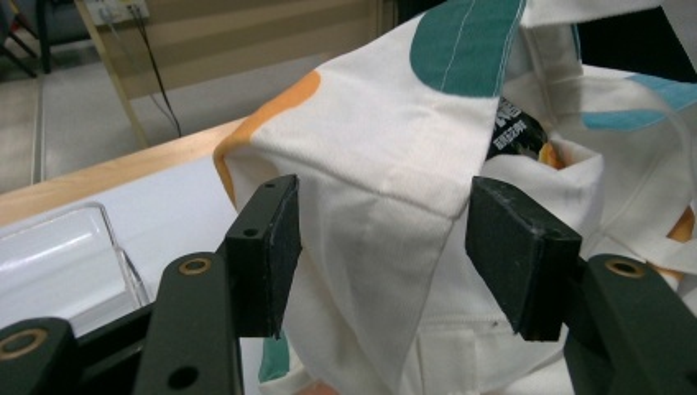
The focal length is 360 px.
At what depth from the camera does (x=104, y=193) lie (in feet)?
1.15

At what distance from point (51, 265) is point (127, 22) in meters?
1.22

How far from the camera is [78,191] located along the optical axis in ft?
1.21

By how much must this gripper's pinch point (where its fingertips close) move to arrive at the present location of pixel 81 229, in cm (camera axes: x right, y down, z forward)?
(-24.7, 2.1, 20.1)

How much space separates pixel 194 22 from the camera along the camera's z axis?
1.31 metres

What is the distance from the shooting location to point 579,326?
66 millimetres

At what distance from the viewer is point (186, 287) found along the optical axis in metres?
0.06

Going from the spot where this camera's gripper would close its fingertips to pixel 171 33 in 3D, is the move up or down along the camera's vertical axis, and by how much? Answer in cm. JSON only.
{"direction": "up", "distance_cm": 60.2}

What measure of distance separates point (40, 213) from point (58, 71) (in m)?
2.90

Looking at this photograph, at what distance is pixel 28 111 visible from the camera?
2.03 metres

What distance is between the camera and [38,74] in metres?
2.44

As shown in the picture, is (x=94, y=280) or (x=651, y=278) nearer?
(x=651, y=278)

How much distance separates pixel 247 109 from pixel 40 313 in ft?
6.08

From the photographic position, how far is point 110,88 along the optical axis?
222.0cm

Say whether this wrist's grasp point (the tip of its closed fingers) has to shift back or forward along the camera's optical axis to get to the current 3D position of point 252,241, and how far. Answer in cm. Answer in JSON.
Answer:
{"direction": "back", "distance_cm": 4.0}

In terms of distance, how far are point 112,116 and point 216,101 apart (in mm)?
548

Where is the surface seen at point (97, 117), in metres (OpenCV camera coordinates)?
(-1.368, -0.437, 1.931)

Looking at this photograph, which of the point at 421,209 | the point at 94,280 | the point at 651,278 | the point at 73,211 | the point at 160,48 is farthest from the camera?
the point at 160,48

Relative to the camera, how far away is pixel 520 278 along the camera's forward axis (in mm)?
73

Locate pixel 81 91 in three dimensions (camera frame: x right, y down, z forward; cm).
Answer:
(-166.4, -66.2, 220.2)

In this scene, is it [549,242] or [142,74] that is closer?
[549,242]

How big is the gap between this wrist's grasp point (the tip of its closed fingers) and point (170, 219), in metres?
0.27

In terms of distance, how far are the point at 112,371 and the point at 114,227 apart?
30.2 cm

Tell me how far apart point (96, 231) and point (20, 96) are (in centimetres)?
268.6

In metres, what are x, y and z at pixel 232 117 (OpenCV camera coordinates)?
(-0.624, -0.430, 1.917)

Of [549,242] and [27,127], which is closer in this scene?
[549,242]

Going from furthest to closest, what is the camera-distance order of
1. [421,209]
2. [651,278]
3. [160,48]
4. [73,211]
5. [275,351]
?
[160,48], [73,211], [275,351], [421,209], [651,278]
